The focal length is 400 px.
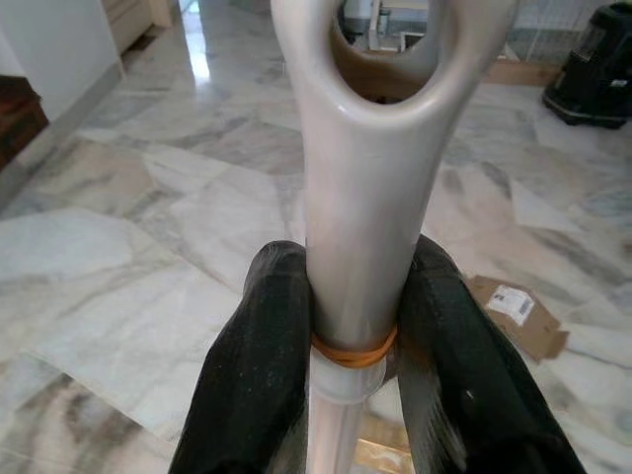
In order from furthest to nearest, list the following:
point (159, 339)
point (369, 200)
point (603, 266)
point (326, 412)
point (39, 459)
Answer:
1. point (603, 266)
2. point (159, 339)
3. point (39, 459)
4. point (326, 412)
5. point (369, 200)

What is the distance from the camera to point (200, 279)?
101.9 centimetres

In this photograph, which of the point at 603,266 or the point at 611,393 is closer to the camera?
the point at 611,393

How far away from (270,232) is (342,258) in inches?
43.04

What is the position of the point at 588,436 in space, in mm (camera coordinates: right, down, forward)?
(542, 404, 800)

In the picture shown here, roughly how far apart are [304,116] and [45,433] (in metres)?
0.95

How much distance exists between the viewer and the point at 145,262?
3.460 ft

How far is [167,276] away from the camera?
1.02 m

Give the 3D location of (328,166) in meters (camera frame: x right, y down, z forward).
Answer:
(0.001, -0.011, 0.062)

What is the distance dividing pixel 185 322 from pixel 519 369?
3.115 feet

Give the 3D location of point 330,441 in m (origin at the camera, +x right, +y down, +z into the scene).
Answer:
(0.004, 0.067, 0.129)

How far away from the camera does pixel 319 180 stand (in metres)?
0.06

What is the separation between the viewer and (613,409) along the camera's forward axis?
83.9 centimetres

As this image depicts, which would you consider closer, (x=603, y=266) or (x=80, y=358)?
(x=80, y=358)

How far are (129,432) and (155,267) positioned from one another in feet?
1.36

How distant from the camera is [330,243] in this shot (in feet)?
0.23

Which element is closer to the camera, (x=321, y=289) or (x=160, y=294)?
(x=321, y=289)

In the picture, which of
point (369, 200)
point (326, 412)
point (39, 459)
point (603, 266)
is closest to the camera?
point (369, 200)

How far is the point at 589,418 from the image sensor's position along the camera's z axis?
0.82 m

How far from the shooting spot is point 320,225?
6.9 centimetres

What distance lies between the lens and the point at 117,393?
81.2 centimetres

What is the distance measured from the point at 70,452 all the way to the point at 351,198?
2.995ft

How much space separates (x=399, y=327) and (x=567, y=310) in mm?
1119
